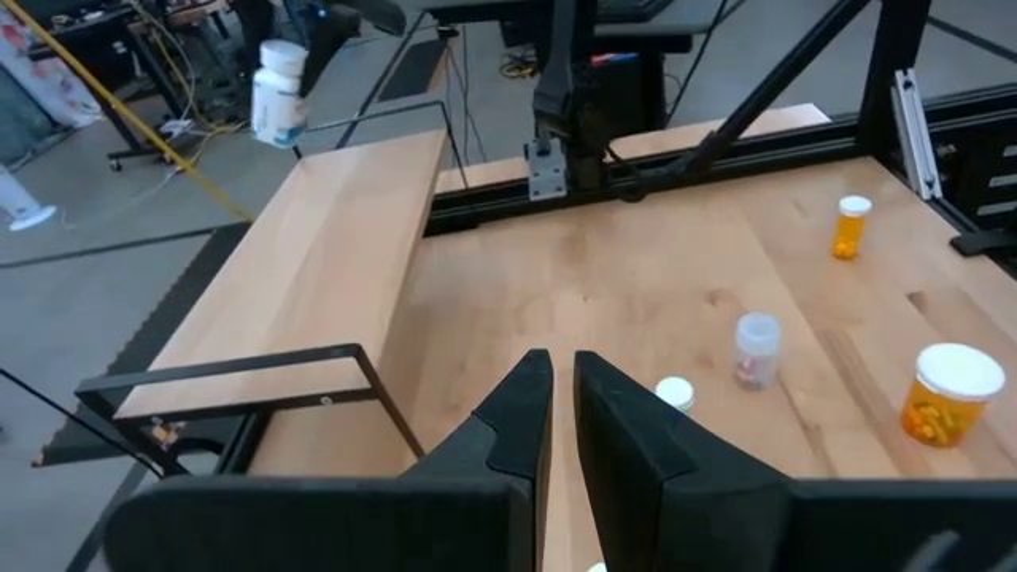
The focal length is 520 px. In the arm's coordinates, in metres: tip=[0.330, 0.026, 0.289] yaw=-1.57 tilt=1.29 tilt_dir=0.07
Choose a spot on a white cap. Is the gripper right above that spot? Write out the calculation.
White cap: at (962, 374)
Going straight down, the gripper lands: below the image
Error right in the image: about 0.243 m
Error up in the image: about 0.161 m
Image right, in the arm's axes = (cos(yaw), sin(yaw)) = (cos(-1.57), sin(-1.57)) = (0.001, -1.000)
Image up, in the arm's axes = (-sin(yaw), cos(yaw)) = (1.000, 0.001)
Move = error right * image right + error up * image up = 0.243 * (0.001, -1.000) + 0.161 * (1.000, 0.001) = (0.161, -0.243) m
Goal = tip + move = (0.330, 0.026) + (0.161, -0.243) = (0.491, -0.217) m
Distance to move = sqrt(0.161^2 + (-0.243)^2) = 0.291 m
Lined up (within 0.02 m)? 0.291 >= 0.02, so no
